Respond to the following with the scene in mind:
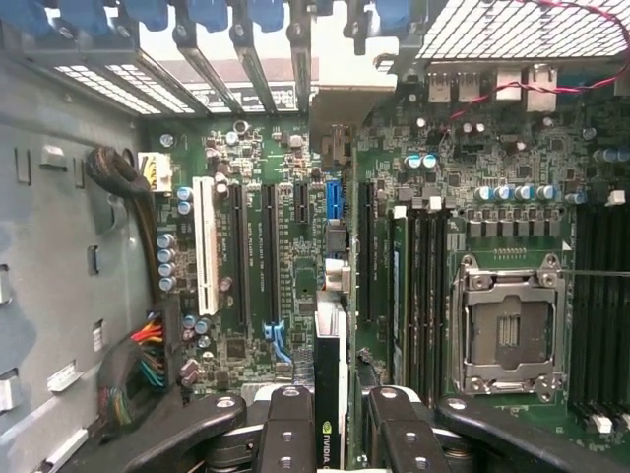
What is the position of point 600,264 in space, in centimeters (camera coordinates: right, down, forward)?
(18.9, 1.5, 25.2)

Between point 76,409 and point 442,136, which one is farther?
point 442,136

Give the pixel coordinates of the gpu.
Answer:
[327,379]

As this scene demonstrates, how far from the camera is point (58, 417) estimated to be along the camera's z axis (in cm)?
16.4

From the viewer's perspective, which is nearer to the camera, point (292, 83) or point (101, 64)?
point (101, 64)

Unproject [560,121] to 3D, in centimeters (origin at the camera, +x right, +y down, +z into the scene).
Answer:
(15.8, -7.7, 24.6)

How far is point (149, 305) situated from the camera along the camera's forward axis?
25.0 centimetres

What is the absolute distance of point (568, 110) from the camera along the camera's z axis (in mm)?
245

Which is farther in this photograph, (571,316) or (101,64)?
(571,316)

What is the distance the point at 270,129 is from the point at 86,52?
121 millimetres

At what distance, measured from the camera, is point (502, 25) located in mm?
167

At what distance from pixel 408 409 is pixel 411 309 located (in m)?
0.157

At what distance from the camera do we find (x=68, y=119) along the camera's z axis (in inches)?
6.87

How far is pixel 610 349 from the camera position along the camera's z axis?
258mm

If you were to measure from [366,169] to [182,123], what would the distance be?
0.121 metres

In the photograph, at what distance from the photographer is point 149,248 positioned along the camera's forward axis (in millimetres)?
245

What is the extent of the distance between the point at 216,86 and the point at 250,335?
0.507 feet

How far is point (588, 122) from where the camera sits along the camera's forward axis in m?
0.246
